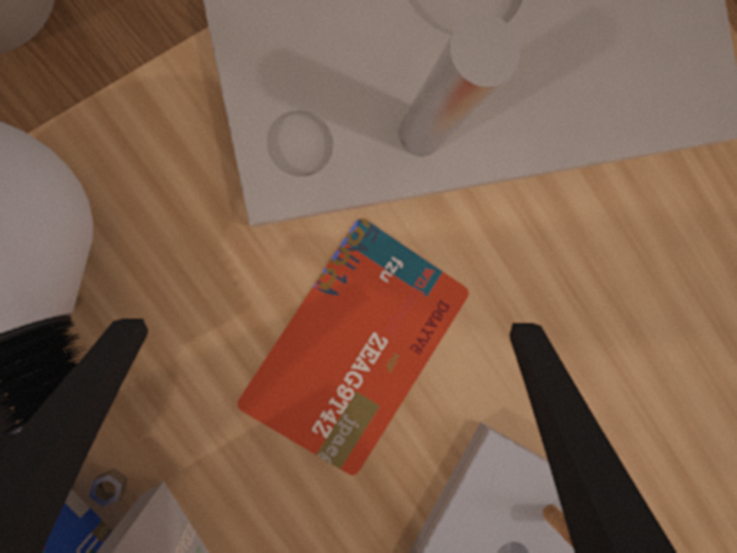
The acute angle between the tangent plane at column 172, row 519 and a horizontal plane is 90°.
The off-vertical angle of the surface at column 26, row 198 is 33°.
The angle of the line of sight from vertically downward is 8°.
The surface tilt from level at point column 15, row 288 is 51°.
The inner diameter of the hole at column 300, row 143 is 24 mm.
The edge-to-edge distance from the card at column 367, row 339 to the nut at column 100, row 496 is 45 mm.
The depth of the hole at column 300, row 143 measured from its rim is 4 mm.
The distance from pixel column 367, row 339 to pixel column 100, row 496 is 108 mm.
